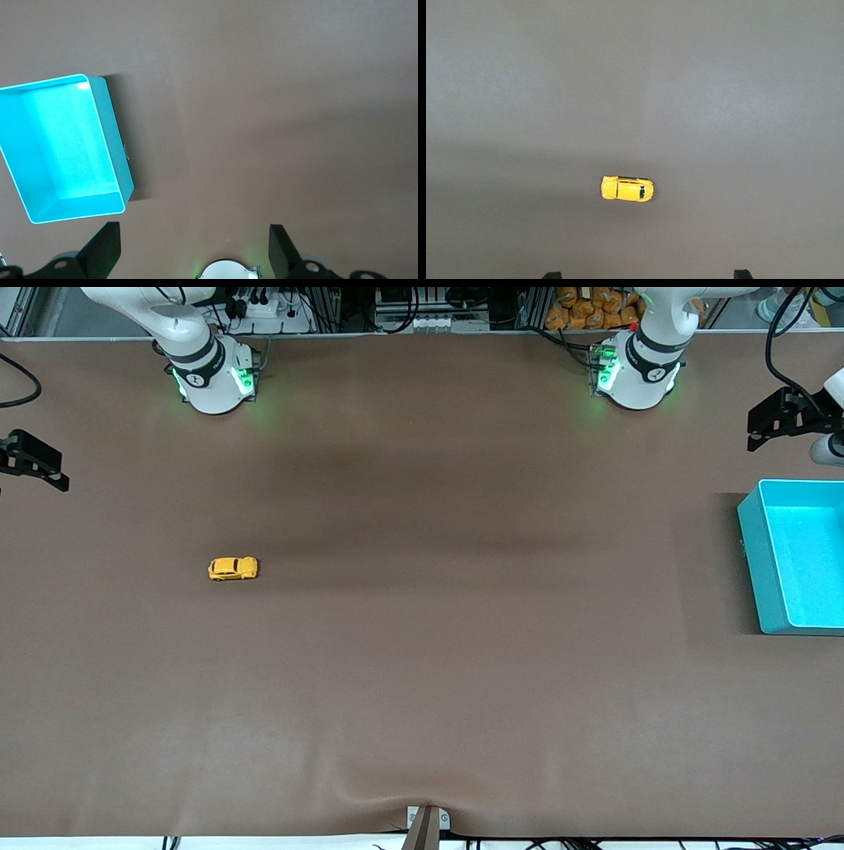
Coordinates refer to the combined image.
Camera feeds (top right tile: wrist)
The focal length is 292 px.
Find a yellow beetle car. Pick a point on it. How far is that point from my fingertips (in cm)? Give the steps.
Where the fingertips would meet: pixel (649, 274), depth ≈ 16.4 cm
Yellow beetle car: pixel (627, 189), depth ≈ 57.8 cm
Forward = object depth - fingertip depth = 57.8 - 16.4 = 41.4 cm
Right of the fingertips ≈ -7.1 cm
Down from the fingertips ≈ -1.8 cm
Total distance = sqrt(forward^2 + right^2 + down^2) = sqrt(41.4^2 + (-7.1)^2 + (-1.8)^2) = 42.0 cm
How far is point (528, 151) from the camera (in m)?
0.609
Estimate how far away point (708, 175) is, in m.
0.603
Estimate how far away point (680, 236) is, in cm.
62.7
